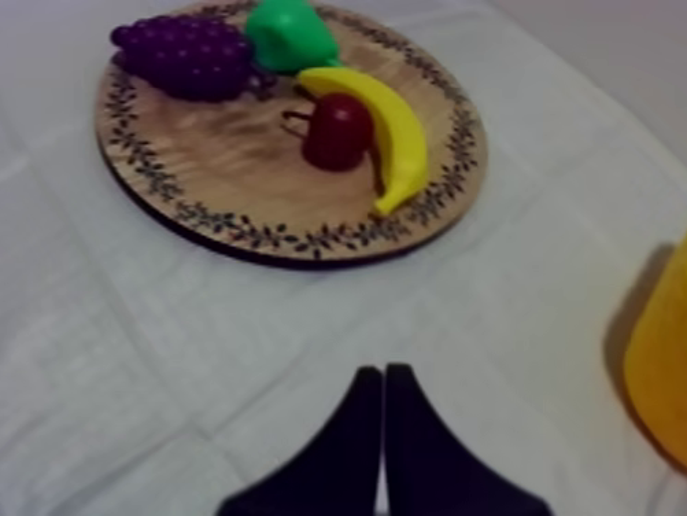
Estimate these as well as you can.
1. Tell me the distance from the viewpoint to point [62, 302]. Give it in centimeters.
~26.6 centimeters
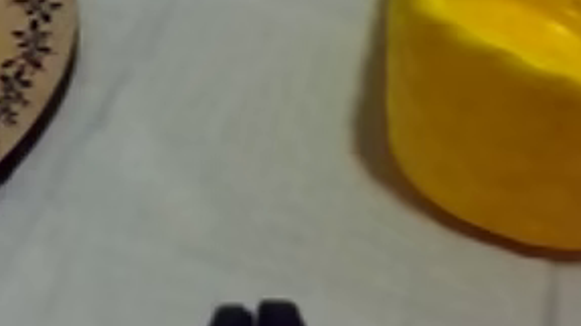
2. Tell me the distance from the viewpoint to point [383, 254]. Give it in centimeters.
~32.9 centimeters
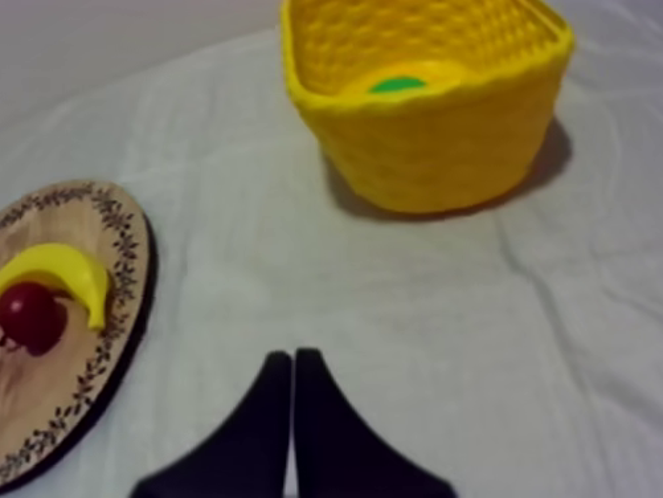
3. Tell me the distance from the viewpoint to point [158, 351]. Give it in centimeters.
~31.2 centimeters
